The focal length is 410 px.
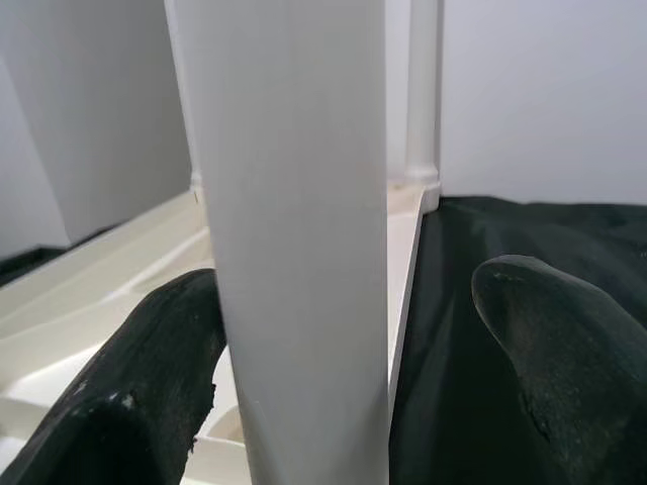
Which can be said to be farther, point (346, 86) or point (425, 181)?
point (425, 181)

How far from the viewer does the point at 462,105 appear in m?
0.497

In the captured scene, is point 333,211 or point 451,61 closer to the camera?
point 333,211

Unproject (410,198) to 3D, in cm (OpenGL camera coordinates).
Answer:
(11.3, 5.1, -53.2)

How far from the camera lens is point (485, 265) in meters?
0.094

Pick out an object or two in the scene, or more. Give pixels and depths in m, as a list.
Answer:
- leg (293, 254): 0.074 m

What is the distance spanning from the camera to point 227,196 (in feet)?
0.237

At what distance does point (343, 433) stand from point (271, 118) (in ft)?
0.216

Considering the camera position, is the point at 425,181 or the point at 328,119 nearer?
the point at 328,119

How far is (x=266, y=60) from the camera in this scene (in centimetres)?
6.5

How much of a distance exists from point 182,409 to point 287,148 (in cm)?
4.7

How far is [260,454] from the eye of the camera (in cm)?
8.5

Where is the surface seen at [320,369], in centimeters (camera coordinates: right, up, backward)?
(-0.1, -2.7, -8.4)

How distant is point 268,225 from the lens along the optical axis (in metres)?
0.071

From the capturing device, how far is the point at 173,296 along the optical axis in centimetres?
7.4

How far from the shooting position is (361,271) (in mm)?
88

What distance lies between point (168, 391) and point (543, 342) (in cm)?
6.4

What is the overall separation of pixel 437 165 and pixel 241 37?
491mm
